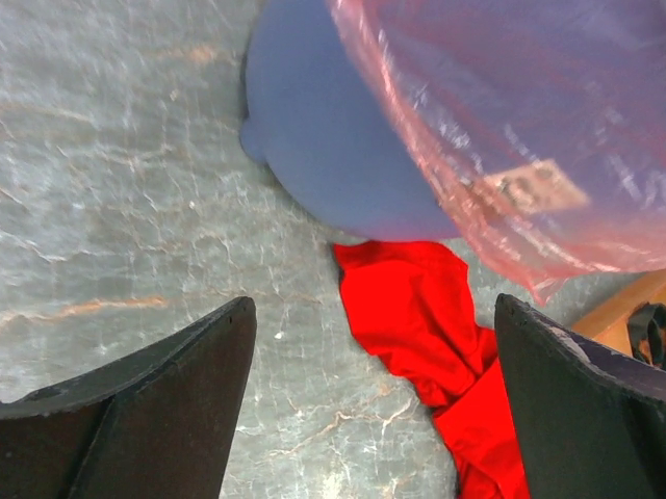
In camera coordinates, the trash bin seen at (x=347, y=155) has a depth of 234 millimetres.
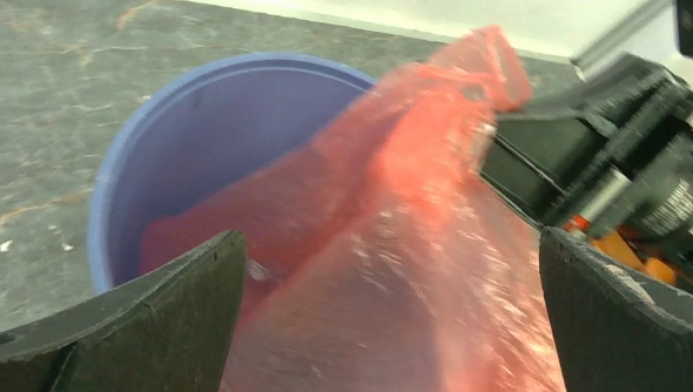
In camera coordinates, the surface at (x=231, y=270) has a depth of 139 millimetres.
